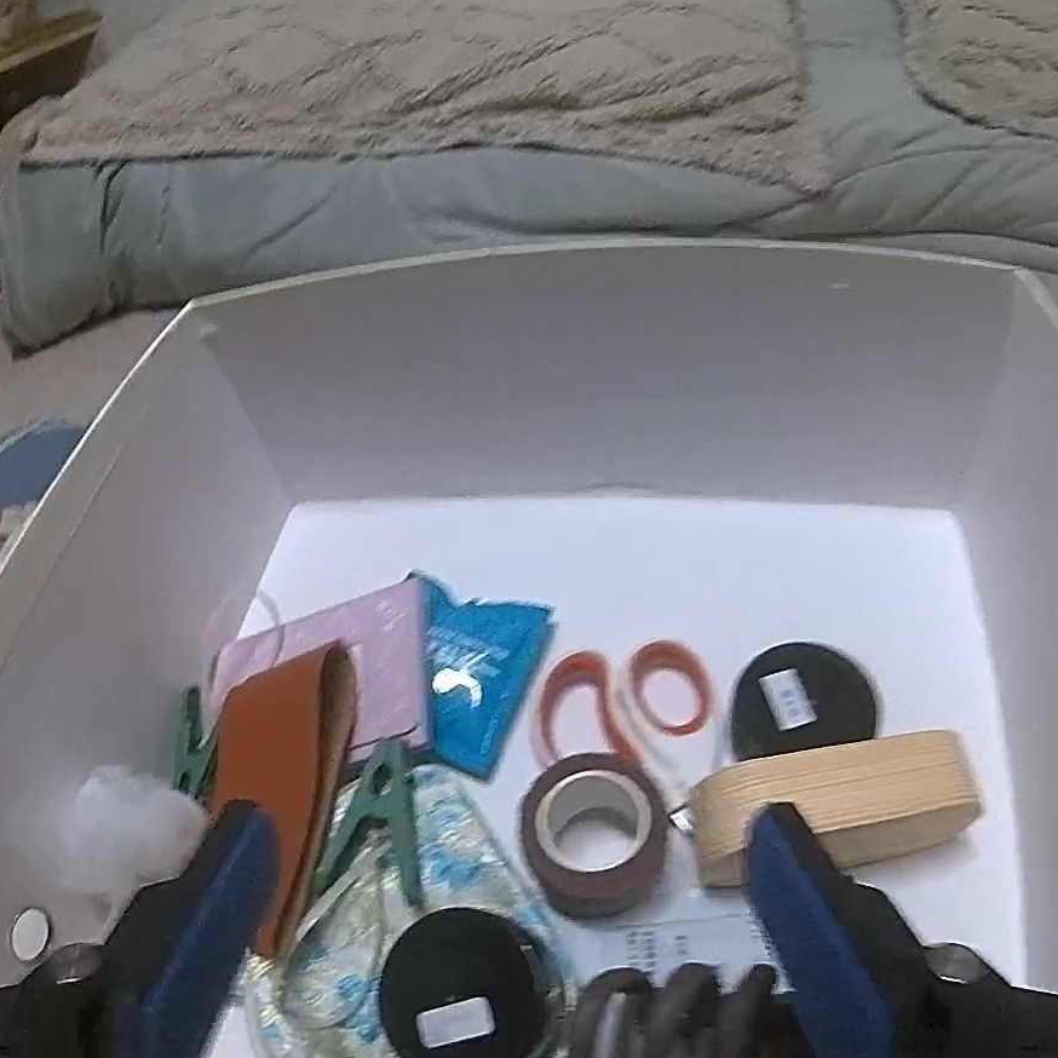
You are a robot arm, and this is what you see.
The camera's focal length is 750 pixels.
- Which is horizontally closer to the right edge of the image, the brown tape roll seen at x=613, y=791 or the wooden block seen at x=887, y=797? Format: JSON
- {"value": "the wooden block"}
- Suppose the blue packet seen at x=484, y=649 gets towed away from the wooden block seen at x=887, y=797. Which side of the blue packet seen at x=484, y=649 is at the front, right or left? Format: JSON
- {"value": "left"}
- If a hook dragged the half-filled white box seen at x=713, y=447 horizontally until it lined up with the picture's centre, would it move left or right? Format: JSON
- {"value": "left"}
